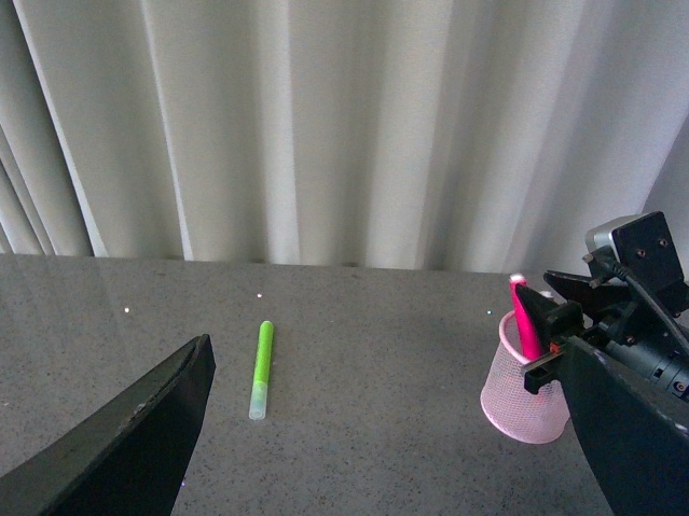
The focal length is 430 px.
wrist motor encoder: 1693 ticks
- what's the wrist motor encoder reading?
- 1693 ticks
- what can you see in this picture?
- there's a green marker, a pink mesh cup with a pink pen, a robot gripper, a dark grey speckled table and a pale curtain.
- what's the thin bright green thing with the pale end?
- a pen or marker
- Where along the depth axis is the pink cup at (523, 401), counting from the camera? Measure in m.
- 0.379 meters
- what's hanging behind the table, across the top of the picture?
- it's a light grey curtain.
